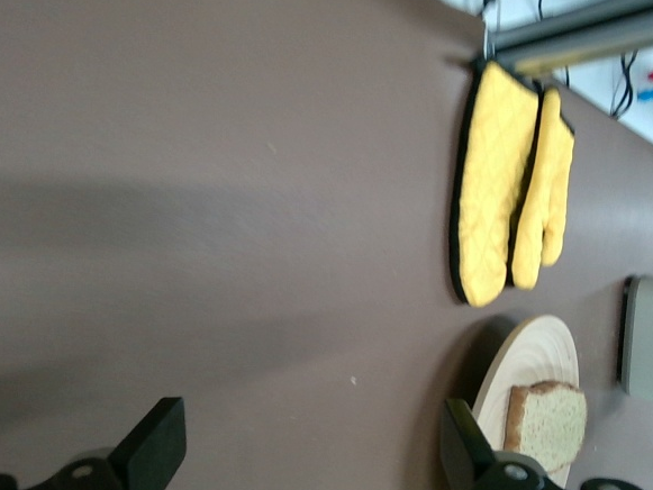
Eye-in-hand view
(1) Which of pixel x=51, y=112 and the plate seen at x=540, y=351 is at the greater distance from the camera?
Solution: plate seen at x=540, y=351
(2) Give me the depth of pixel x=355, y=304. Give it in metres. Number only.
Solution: 0.33
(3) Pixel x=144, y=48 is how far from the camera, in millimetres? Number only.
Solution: 218
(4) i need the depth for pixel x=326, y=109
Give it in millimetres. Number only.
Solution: 300
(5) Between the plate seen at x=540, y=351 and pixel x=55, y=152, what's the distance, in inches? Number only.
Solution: 20
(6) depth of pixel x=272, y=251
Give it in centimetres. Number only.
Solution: 27
